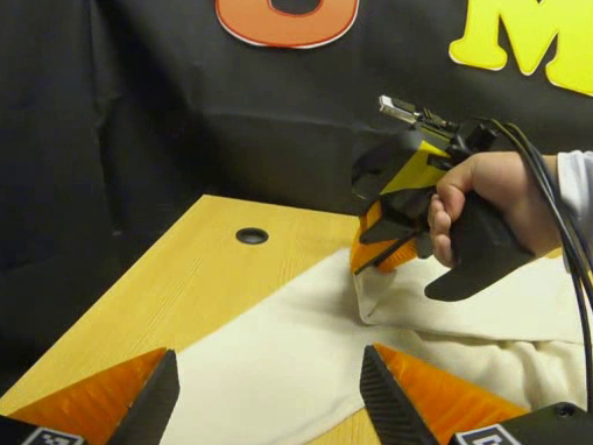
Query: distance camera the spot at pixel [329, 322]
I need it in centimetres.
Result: Somewhere near 39.1 centimetres.
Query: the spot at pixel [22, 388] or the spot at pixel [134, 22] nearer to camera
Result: The spot at pixel [22, 388] is closer.
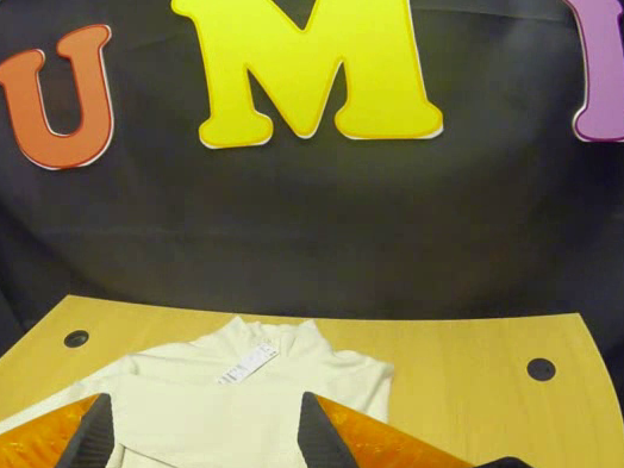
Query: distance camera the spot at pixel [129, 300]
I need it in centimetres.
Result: Somewhere near 76.9 centimetres.
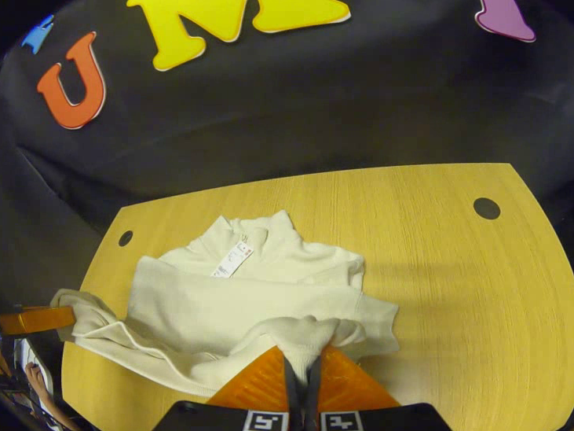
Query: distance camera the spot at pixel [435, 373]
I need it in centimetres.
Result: Somewhere near 20.8 centimetres.
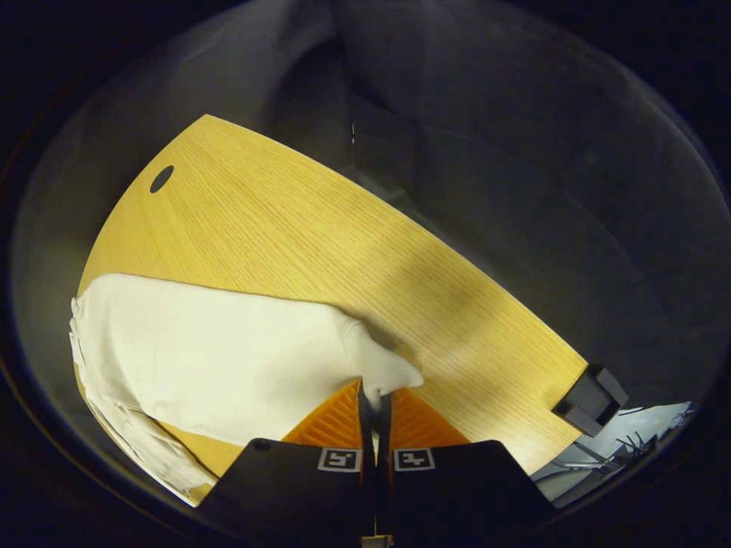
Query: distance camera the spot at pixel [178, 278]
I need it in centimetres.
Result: Somewhere near 19.9 centimetres.
